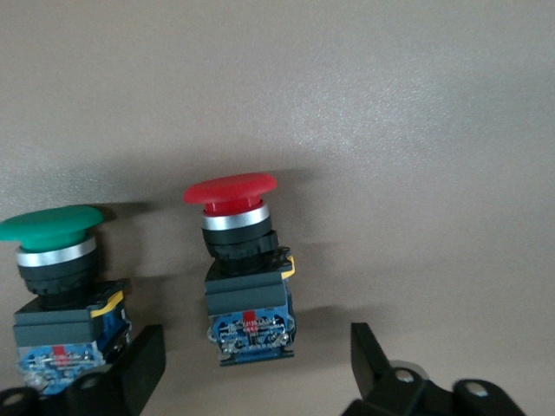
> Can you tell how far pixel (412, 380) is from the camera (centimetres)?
About 10.3 cm.
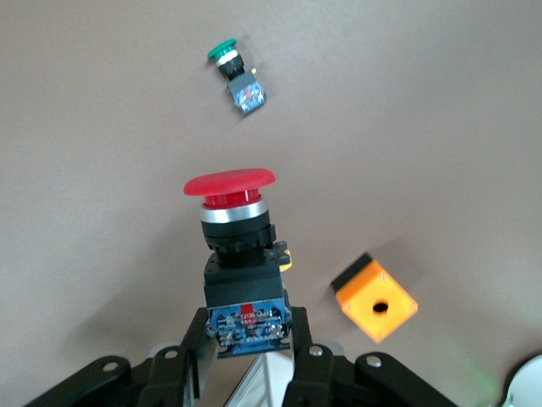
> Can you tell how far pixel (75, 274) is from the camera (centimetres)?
About 44.8 cm.
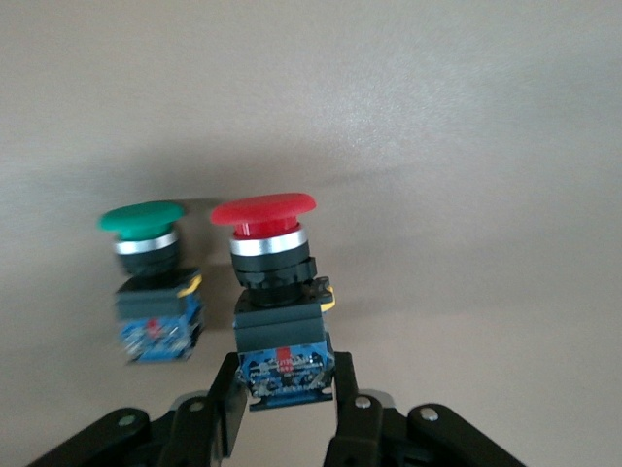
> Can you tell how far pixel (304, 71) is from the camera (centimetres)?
About 19.2 cm.
